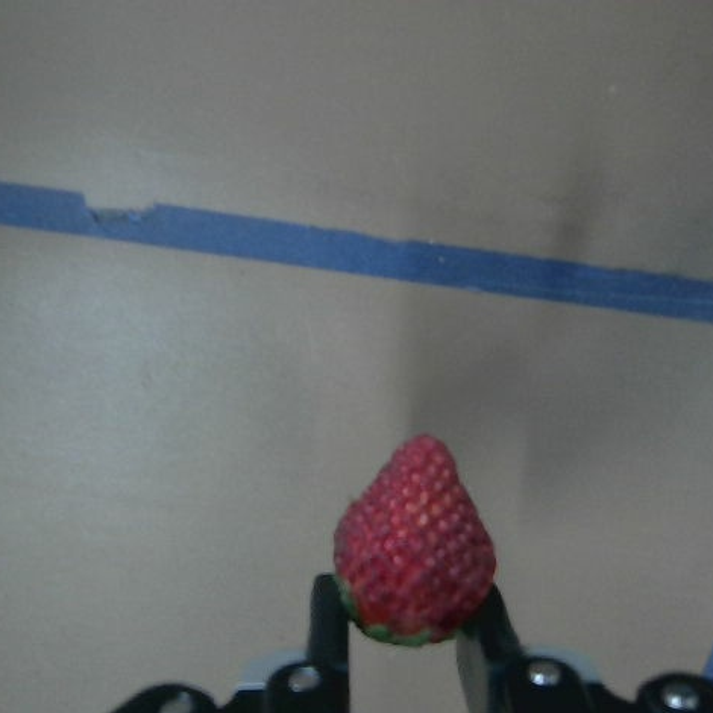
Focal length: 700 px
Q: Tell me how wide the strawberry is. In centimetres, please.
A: 3.0 cm
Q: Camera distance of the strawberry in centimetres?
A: 13.0 cm
